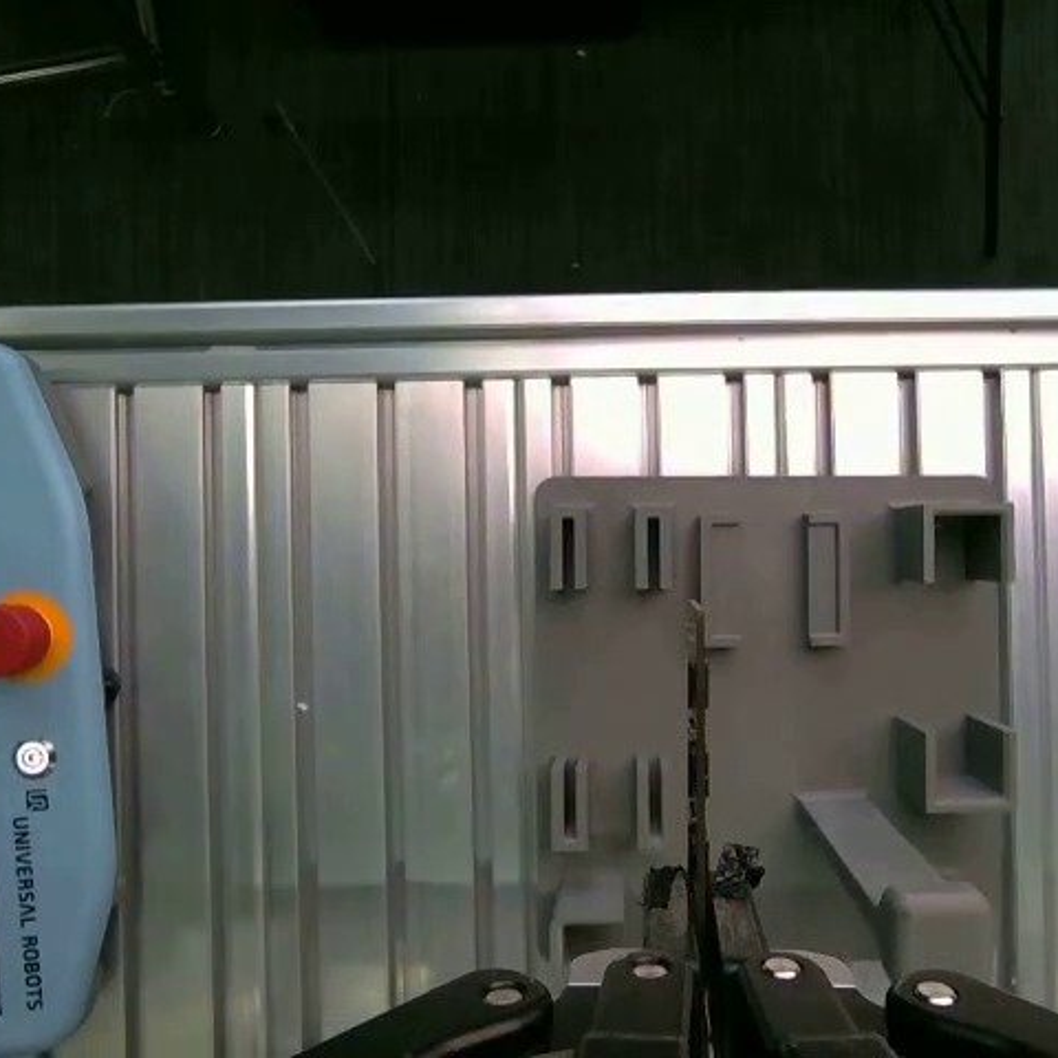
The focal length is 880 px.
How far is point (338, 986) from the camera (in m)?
0.391
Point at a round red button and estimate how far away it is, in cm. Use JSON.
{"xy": [7, 638], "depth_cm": 33.5}
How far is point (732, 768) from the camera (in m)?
0.389
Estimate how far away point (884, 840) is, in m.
0.331
